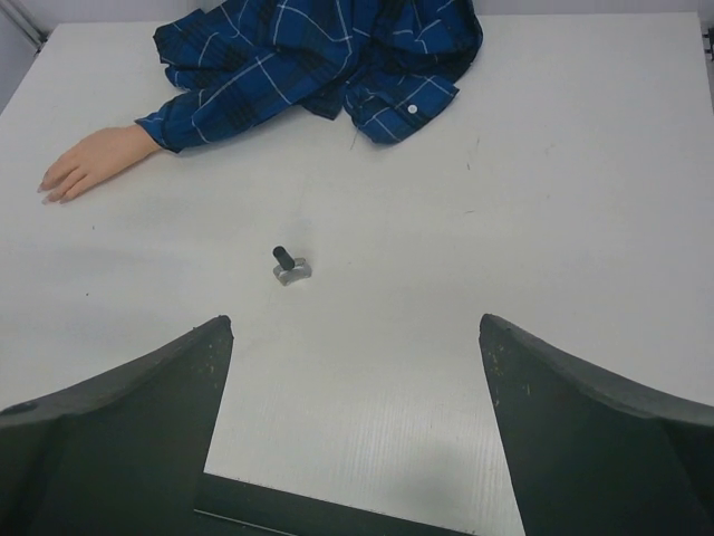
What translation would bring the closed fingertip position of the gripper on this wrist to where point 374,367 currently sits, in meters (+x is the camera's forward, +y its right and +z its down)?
(0.326, 0.019, 0.086)

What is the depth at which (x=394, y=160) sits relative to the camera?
583mm

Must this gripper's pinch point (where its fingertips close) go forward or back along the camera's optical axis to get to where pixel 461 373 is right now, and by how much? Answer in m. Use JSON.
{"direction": "forward", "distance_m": 0.309}

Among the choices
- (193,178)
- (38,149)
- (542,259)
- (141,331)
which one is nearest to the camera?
(542,259)

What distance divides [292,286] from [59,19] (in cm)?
76.6

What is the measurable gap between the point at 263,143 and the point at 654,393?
24.42 inches

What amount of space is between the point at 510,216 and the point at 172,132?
0.47m

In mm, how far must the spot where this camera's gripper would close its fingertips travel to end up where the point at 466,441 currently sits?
338

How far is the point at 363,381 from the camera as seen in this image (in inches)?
18.59

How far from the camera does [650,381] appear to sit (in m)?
0.43

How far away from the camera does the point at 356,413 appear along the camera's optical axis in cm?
46.0

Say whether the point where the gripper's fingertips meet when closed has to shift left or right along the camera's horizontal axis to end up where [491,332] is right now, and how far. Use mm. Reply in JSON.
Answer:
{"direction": "right", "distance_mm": 43}

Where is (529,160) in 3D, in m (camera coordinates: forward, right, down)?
(0.549, 0.217, -0.143)

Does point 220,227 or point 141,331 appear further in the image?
point 220,227

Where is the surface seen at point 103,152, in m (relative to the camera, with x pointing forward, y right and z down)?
(0.628, -0.371, -0.176)

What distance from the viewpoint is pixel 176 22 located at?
2.336 ft

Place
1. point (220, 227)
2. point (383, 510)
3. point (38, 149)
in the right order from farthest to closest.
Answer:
point (38, 149) → point (220, 227) → point (383, 510)

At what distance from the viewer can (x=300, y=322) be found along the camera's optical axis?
20.14 inches

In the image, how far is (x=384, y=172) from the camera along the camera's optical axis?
577 millimetres

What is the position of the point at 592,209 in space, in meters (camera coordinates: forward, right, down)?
(0.509, 0.276, -0.075)

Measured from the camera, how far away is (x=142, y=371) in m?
0.10

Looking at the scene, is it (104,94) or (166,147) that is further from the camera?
(104,94)

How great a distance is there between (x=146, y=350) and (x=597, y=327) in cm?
51.7

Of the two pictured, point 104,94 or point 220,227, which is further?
point 104,94

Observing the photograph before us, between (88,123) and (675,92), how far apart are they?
86.8cm

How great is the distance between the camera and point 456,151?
572 mm

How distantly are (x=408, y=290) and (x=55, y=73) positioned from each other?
76.8cm
